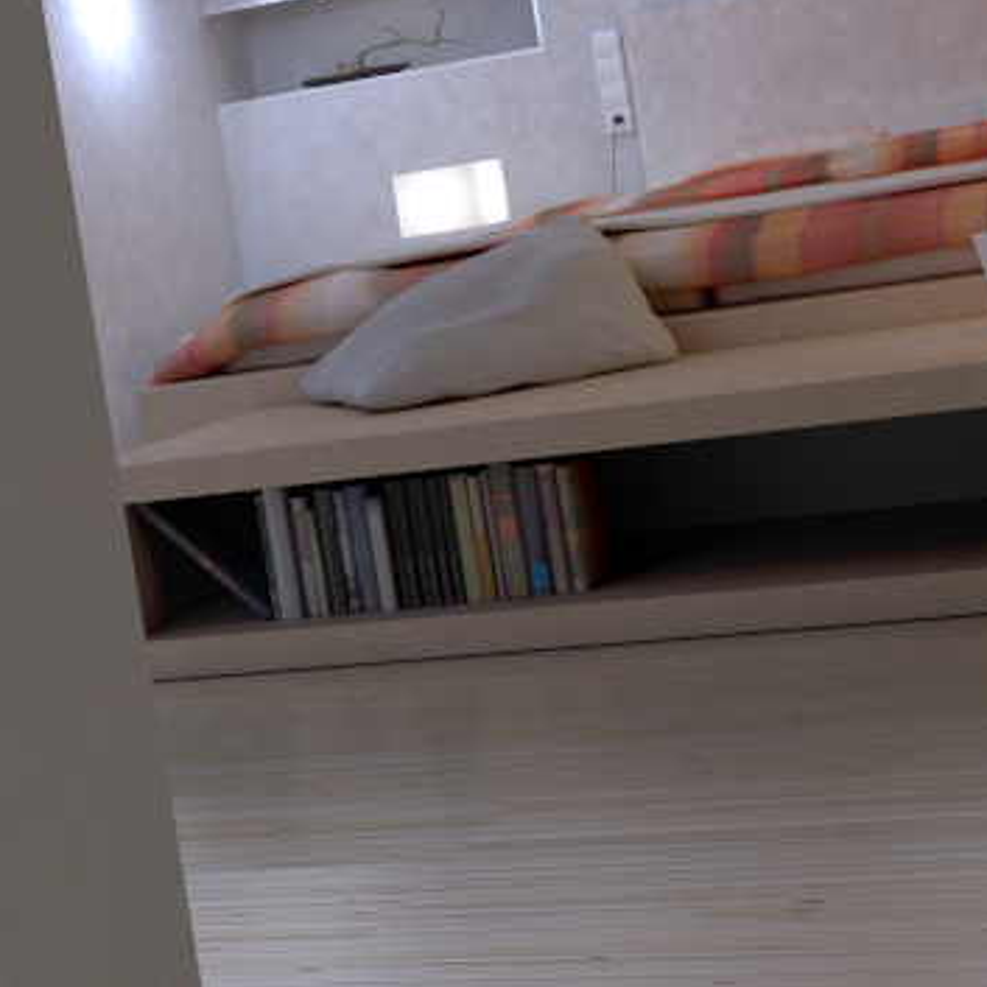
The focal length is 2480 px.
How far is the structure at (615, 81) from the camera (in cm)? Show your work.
Endpoints: (604, 29), (619, 134)
True size ≈ 29.6 cm
Apparent size = √((619 − 604)² + (134 − 29)²) = 106 px
Distance = focal length × true size ÷ apparent size = 2480 × 29.6 ÷ 106 = 692.5 cm
